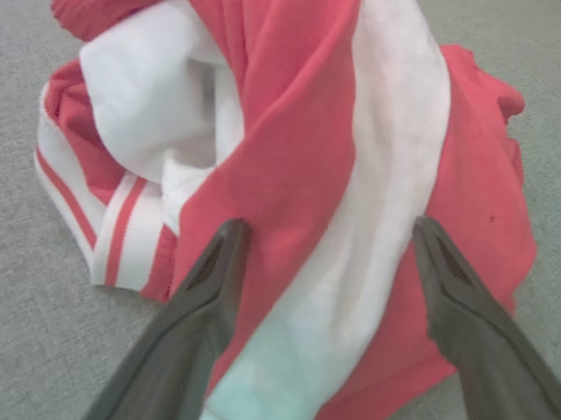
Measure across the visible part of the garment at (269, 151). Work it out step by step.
Physical span ≈ 13.7 cm
Endpoints: (93, 282), (430, 33)
Span in the image = √((430 − 93)² + (282 − 33)²) = 419 px
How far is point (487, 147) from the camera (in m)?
0.152
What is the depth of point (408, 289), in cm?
11.4
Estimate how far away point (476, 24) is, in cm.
36.5
